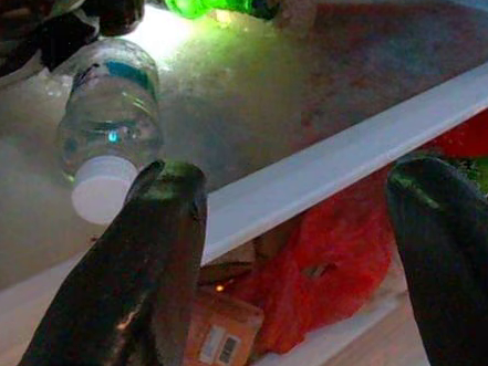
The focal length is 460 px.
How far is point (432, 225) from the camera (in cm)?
8.1
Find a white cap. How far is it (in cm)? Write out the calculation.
Pixel: (104, 178)
Edge pixels: (85, 219), (114, 156)
Apparent size = √((114 − 85)² + (219 − 156)²) = 69 px
Real size ≈ 3.1 cm
Distance = focal length × real size / apparent size = 460 × 3.1 / 69 = 20.7 cm
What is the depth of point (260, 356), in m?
0.386
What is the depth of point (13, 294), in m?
0.192
